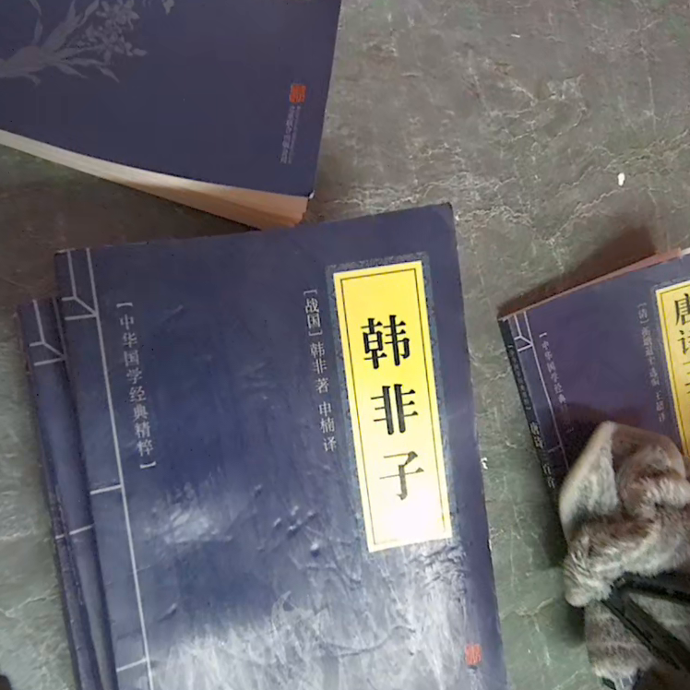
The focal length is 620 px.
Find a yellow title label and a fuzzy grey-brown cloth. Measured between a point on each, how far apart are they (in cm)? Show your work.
Yellow title label: at (379, 297), depth ~ 20.8 cm
Fuzzy grey-brown cloth: at (632, 520), depth ~ 28.1 cm
Difference in the image plane ~ 14.9 cm
Depth difference = 28.1 - 20.8 = 7.3 cm
Straight-line distance = sqrt(difference in the image plane**2 + depth difference**2) = sqrt(14.9**2 + 7.3**2) = 16.6 cm
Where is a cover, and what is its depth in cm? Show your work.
Position in the image: (269, 359)
Opposite edges: (103, 581), (486, 534)
Size in pixels = sqrt((486 - 103)**2 + (581 - 534)**2) = 386 px
Actual size ~ 12.5 cm
Depth = focal length * actual size / size in pixels = 620 * 12.5 / 386 = 20.1 cm
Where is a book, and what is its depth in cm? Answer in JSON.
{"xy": [134, 51], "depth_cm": 22.5}
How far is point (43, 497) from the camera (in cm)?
21.0
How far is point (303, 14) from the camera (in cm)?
23.9
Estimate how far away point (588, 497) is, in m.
0.291
